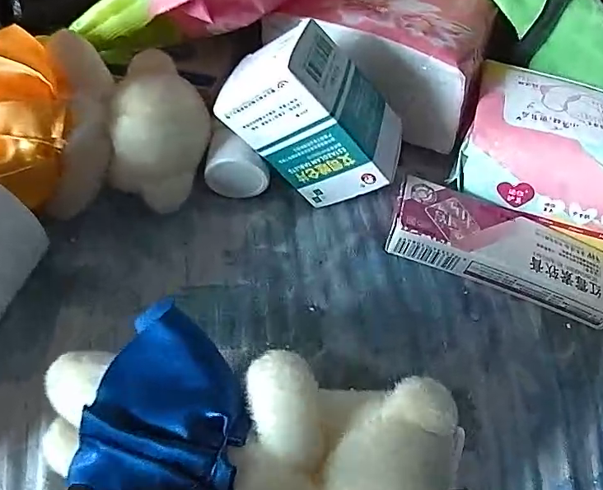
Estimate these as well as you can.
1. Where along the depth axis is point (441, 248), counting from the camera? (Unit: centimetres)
18.3cm
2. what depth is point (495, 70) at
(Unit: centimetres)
20.0cm
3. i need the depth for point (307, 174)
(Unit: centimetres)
18.6cm
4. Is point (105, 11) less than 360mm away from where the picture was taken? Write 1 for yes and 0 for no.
1
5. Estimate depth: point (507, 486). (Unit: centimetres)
15.0cm
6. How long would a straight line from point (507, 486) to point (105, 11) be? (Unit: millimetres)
230mm
